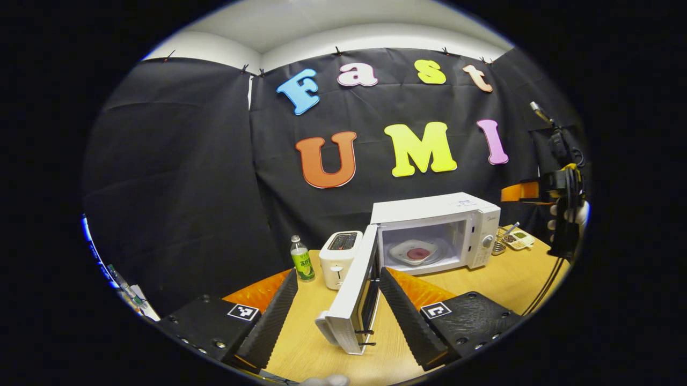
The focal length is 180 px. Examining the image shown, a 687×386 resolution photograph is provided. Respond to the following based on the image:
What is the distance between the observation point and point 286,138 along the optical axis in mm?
803

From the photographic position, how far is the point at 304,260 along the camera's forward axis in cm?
51.8

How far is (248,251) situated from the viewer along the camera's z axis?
2.378 feet

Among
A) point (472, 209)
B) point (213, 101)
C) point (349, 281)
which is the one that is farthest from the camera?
point (213, 101)

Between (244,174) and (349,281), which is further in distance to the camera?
(244,174)

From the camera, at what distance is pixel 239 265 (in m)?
0.669

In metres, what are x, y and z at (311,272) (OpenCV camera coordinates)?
(-0.108, 0.305, 0.538)

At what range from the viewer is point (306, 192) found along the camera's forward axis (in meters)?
0.819

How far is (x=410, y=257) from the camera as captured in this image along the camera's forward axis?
1.736ft

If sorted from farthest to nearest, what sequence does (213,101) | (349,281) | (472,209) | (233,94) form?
(233,94), (213,101), (472,209), (349,281)

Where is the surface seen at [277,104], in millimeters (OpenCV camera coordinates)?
(-367, -585, 795)

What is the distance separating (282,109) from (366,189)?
678 mm

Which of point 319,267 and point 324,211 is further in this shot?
point 324,211

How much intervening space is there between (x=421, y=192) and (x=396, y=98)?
1.829ft

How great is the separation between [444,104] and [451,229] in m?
0.715

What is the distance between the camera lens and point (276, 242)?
863mm

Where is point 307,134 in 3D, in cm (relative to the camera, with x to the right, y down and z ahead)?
(-17.4, -35.0, 79.8)

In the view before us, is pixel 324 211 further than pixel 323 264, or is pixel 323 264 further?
pixel 324 211

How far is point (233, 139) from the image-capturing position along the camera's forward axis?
685 mm

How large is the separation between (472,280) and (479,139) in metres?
0.758

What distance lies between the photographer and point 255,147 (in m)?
0.792

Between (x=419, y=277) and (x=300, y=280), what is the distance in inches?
16.44

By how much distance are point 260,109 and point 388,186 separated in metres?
0.860
